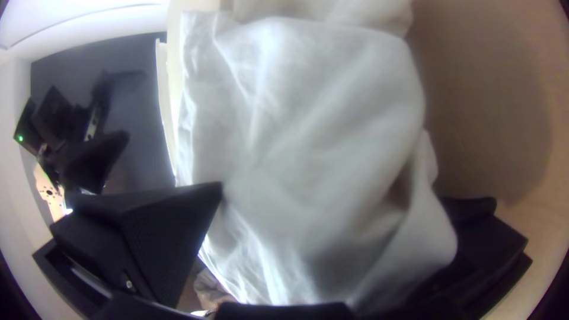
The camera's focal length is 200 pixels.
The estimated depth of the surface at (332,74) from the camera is 0.076 m.
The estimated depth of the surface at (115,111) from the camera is 1.062 m.
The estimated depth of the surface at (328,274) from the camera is 0.064 m.
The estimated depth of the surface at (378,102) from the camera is 0.065 m.
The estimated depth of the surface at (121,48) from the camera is 1.044 m.
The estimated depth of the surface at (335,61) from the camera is 0.075 m.
